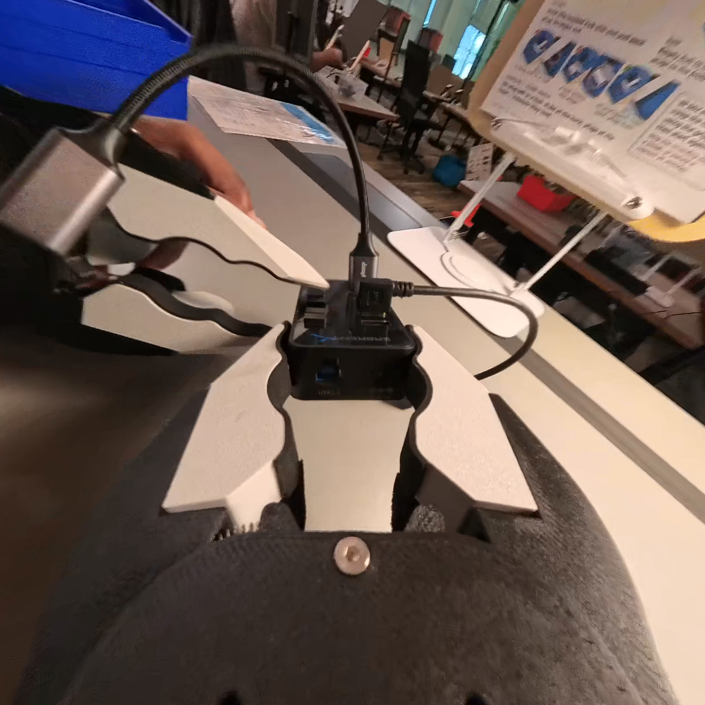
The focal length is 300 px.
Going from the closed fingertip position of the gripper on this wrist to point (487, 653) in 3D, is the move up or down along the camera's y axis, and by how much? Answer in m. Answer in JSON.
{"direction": "down", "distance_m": 0.055}

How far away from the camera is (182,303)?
0.503ft

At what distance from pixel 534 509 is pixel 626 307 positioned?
1644mm

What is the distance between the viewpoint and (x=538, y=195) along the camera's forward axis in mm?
1626

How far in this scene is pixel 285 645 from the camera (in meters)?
0.041

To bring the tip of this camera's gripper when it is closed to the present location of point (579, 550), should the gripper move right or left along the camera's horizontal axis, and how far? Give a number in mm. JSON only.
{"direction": "right", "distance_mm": 44}

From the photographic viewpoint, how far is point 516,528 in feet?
0.194

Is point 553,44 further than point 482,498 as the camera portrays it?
Yes

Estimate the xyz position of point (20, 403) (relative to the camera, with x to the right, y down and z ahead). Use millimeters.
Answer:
(-181, 28, 161)

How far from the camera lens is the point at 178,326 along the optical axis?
0.474ft

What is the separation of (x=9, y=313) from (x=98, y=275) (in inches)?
1.42

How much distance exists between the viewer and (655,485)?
0.942 feet

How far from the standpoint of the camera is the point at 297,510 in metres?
0.172

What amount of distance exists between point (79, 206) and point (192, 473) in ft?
0.389

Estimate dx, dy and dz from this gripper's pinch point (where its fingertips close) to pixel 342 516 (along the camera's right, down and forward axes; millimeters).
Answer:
(-5, 113, 25)

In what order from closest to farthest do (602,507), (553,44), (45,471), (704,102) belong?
(45,471) → (602,507) → (704,102) → (553,44)

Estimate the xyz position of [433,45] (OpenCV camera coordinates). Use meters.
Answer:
(1.148, -4.373, 4.211)

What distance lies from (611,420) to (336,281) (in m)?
0.359

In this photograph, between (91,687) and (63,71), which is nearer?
(91,687)

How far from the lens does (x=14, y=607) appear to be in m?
0.118

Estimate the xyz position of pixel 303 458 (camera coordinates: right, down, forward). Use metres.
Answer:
(-0.032, 0.069, 0.193)

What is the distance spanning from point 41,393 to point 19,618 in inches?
4.19

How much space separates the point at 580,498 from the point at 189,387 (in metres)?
0.207

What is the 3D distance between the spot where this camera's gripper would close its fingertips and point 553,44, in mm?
455

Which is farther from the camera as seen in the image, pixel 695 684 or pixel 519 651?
pixel 695 684

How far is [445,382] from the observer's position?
0.097 meters

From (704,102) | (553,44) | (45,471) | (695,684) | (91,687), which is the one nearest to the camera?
(91,687)
